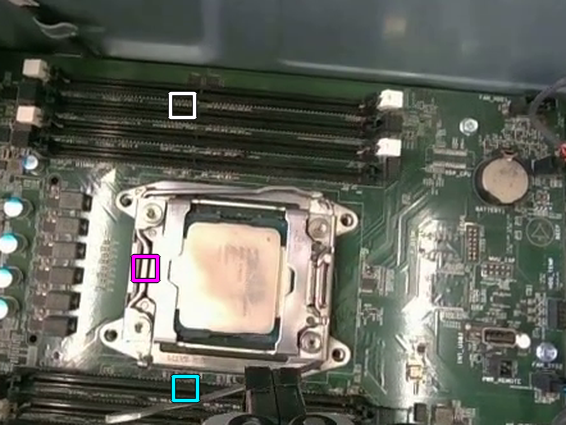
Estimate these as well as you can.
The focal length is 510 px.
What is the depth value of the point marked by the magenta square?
roughly 0.205 m
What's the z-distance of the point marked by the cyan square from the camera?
roughly 0.204 m
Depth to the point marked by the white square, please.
roughly 0.217 m
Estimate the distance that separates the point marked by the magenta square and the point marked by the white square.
roughly 0.071 m
